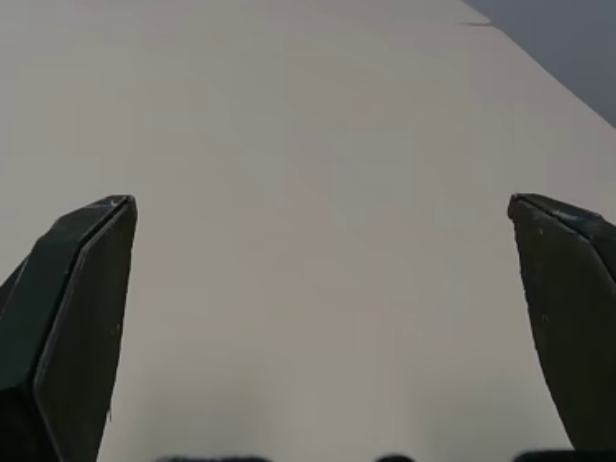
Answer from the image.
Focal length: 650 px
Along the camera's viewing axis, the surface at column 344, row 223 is 0.26 meters out.
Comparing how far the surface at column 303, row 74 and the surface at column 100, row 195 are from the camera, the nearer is the surface at column 100, row 195.
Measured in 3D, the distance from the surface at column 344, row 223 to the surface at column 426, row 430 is 0.09 meters.
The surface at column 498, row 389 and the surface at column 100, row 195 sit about 0.16 meters from each other.
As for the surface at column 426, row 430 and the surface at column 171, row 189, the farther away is the surface at column 171, row 189.
